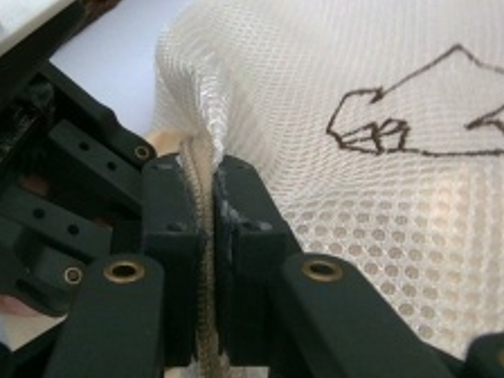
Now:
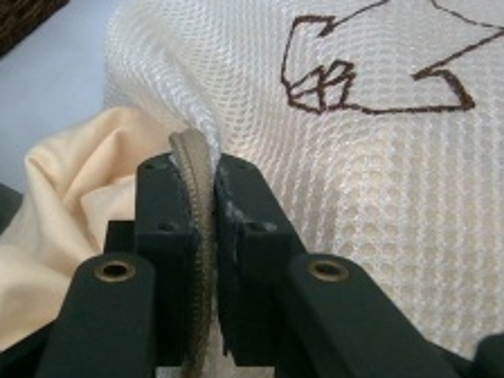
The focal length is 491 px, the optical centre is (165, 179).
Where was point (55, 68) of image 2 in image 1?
[106, 71]
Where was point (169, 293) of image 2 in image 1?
on the gripper
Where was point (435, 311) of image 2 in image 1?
out of view
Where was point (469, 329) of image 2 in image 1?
out of view
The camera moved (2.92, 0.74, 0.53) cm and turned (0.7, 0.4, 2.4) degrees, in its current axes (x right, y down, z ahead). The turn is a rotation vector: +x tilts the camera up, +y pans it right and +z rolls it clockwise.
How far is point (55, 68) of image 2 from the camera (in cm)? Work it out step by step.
In image 1: (106, 71)
Lens distortion: small
With the camera's turn undone = (106, 71) rotated by (-0.7, -0.4, -2.4) degrees = (98, 80)
Parallax in x = 98 − 55 = 43 px
Pixels from centre = 98 − 165 = -67 px
Depth = (focal length × move right − pixels from centre × move ahead) ÷ parallax = (491 × 2.92 − (-67) × 0.53) ÷ 43 = (1433.72 − (-35.51)) ÷ 43 = 1469.23 ÷ 43 = 34.2 cm
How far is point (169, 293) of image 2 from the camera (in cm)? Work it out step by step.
In image 1: it moves with the camera, so can't triangulate
Depth ≈ 7.9 cm
